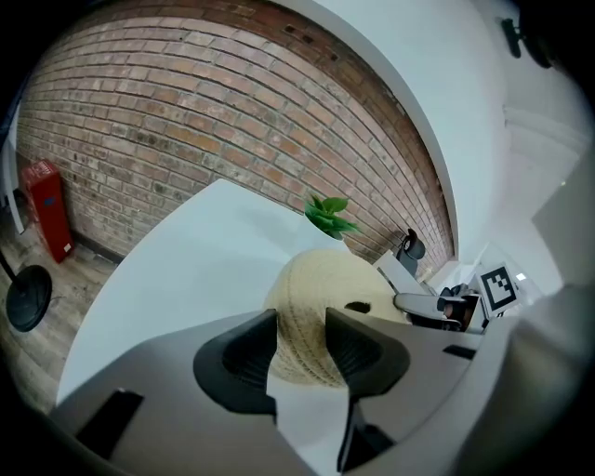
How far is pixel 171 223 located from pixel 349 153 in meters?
0.66

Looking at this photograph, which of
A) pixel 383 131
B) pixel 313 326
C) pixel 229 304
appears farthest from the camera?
pixel 383 131

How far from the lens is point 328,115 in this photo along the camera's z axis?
432 millimetres

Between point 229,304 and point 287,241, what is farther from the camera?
point 287,241

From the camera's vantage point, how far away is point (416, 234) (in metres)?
0.77

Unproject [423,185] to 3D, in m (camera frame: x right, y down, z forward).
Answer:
(0.818, -0.359, 0.718)

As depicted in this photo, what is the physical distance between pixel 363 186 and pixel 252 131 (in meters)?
0.55

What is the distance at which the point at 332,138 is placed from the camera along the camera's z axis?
48.9cm

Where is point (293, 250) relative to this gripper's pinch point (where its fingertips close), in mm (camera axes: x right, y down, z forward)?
(-24, -26, 238)

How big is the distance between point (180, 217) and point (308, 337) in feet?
0.98

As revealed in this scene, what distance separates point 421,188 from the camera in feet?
2.39

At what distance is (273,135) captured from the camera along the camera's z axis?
441 mm

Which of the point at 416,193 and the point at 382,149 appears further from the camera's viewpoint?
the point at 416,193

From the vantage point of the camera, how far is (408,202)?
77.3 cm

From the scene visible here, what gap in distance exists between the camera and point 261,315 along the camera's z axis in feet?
0.28

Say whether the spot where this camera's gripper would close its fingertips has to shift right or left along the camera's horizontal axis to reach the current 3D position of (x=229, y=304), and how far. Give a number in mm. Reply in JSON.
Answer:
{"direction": "left", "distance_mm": 103}

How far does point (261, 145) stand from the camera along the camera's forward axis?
0.45 metres

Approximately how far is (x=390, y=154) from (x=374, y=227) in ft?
1.41

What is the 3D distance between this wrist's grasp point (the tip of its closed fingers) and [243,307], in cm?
11.7

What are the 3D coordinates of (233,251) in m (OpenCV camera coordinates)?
(-0.123, 0.022, 0.248)

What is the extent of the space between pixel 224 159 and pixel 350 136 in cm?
51.0

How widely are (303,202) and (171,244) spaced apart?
0.53 m

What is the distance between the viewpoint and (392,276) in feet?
2.18

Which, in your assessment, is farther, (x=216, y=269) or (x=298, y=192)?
(x=298, y=192)

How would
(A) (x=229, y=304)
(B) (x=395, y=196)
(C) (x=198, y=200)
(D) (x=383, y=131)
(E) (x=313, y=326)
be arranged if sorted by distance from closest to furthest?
(E) (x=313, y=326), (A) (x=229, y=304), (C) (x=198, y=200), (D) (x=383, y=131), (B) (x=395, y=196)

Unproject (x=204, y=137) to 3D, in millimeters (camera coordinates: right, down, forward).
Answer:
(-339, -368, 381)

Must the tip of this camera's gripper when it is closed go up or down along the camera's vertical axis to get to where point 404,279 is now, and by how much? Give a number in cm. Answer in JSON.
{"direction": "down", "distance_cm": 15.1}
